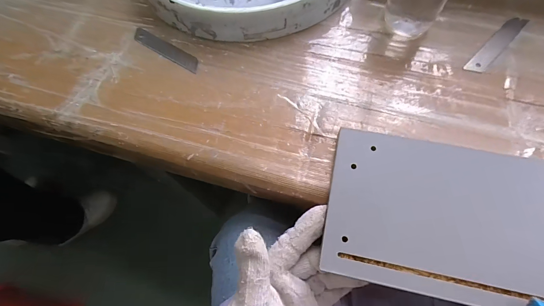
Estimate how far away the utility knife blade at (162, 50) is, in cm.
33.4
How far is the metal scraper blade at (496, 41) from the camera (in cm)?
31.4
